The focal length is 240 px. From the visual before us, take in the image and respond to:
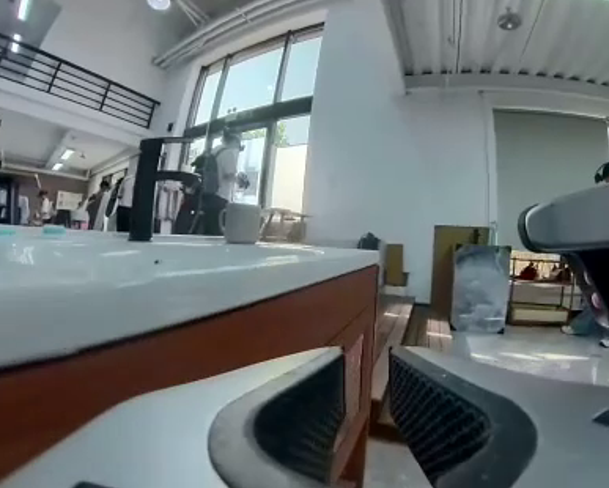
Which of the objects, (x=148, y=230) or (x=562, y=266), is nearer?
(x=148, y=230)

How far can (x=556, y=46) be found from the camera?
116.3 centimetres

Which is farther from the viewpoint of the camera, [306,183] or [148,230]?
[306,183]

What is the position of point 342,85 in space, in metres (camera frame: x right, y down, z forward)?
(0.449, -2.314, 3.084)

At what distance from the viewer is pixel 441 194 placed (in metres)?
2.509

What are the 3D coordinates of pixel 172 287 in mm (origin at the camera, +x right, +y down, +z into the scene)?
(-72, 23, 129)

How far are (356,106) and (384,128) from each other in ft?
1.820

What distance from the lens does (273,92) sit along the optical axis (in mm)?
4164

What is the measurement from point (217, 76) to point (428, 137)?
5.188 meters

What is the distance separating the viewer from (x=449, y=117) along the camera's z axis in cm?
241.3

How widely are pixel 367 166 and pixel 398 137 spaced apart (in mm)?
557

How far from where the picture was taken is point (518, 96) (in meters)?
1.963

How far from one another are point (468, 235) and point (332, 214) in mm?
1734

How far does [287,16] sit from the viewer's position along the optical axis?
3746 mm

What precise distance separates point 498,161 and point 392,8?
6.969ft

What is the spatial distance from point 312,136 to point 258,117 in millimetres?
1567

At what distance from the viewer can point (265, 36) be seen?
4286mm

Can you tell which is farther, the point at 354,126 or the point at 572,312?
the point at 354,126

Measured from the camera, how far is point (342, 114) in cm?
308.4

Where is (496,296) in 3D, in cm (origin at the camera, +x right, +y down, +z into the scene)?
(178.9, 54.5, 178.9)

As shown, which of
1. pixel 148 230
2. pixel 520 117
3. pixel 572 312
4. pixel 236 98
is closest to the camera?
pixel 148 230

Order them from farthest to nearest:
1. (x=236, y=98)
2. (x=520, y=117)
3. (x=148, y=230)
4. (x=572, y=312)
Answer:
(x=236, y=98), (x=520, y=117), (x=572, y=312), (x=148, y=230)

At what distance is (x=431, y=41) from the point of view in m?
1.878
